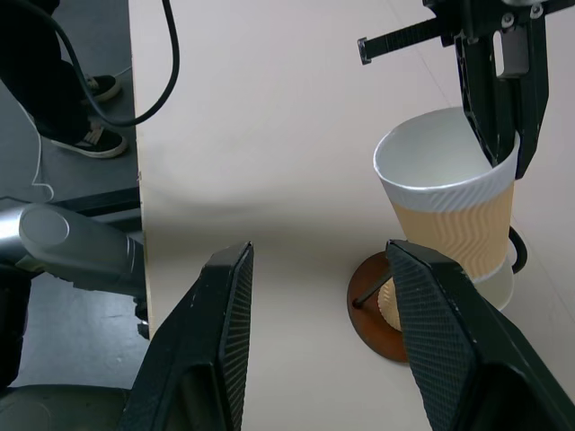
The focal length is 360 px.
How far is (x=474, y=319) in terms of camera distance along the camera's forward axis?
0.209ft

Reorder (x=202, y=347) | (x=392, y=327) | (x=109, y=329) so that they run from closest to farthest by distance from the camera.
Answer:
(x=202, y=347), (x=392, y=327), (x=109, y=329)

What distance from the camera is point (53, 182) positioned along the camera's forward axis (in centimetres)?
124.6

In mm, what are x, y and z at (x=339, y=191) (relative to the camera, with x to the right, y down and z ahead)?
(65, -25, 402)

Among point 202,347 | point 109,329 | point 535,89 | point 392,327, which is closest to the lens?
point 202,347

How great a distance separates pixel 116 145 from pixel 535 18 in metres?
1.359

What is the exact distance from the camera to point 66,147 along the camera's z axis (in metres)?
1.256

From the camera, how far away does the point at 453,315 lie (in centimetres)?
6.5

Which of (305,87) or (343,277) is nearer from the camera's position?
(343,277)

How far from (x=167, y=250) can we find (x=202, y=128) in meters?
0.157

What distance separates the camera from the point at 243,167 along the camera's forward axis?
40.5 centimetres

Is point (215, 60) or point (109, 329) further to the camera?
point (109, 329)

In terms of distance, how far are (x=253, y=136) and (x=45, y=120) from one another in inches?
39.56

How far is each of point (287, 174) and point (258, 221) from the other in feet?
0.223

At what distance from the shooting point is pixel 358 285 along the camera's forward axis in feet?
1.136

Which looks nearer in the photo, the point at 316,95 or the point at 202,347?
the point at 202,347

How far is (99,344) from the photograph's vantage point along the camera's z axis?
3.537 ft

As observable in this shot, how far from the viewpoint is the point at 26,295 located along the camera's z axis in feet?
1.410

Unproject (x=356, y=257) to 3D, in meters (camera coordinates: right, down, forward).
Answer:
(0.077, 0.045, 0.367)

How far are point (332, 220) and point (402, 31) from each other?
230 millimetres

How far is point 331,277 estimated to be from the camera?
354 mm

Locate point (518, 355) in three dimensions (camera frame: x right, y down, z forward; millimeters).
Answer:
(41, 24, 60)

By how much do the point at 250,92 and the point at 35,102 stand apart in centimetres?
91.9
